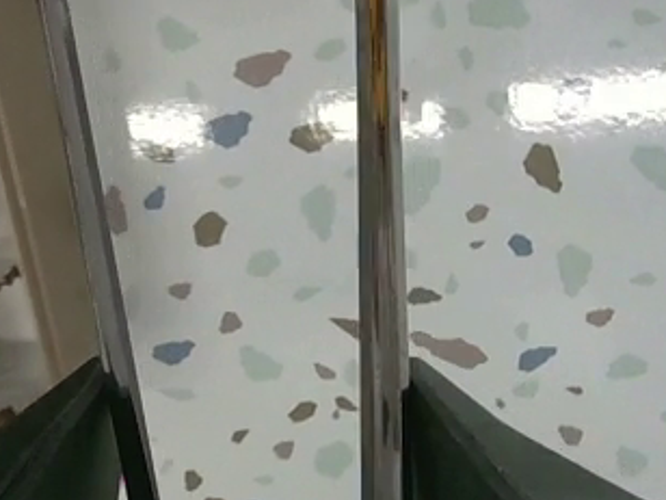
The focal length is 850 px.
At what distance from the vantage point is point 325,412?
1.193ft

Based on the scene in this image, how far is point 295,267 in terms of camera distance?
33.6 cm

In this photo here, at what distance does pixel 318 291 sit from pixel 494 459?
243 millimetres

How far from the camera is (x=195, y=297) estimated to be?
34.7cm

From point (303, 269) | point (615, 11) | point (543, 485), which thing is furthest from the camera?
point (303, 269)

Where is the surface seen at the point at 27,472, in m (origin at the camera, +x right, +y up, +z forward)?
(-0.033, -0.024, 0.089)

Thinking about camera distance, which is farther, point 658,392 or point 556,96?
point 658,392

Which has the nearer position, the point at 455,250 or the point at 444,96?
the point at 444,96

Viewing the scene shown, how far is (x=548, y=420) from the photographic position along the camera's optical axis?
353mm

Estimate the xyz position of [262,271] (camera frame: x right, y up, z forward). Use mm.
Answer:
(-28, -9, 338)

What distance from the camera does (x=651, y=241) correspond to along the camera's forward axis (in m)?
0.316

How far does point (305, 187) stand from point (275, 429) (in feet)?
0.374

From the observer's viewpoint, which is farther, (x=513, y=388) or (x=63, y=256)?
(x=513, y=388)

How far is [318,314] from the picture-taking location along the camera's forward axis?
1.128ft

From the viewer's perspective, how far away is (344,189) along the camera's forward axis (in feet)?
1.051

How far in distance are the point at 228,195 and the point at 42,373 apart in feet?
0.366

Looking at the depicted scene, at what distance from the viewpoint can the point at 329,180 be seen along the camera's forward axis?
320mm

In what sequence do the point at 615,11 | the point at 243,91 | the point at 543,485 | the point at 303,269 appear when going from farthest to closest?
the point at 303,269
the point at 243,91
the point at 615,11
the point at 543,485

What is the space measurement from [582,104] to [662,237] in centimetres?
5.8

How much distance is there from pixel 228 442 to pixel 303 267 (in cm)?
9.6

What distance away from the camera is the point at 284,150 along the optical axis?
1.037ft

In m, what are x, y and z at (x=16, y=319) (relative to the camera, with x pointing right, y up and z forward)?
(-0.135, -0.030, 0.354)

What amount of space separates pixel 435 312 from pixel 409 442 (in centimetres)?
21.1
